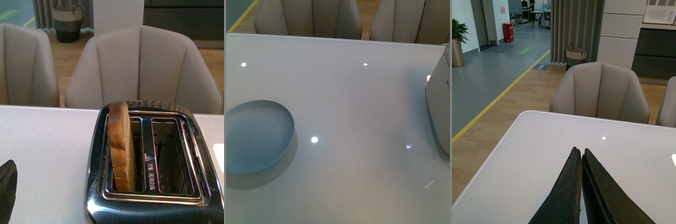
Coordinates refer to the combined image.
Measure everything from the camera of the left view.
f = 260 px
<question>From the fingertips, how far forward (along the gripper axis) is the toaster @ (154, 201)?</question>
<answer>113 millimetres more.</answer>
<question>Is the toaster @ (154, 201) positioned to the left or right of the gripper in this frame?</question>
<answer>Right, judging by the image.</answer>
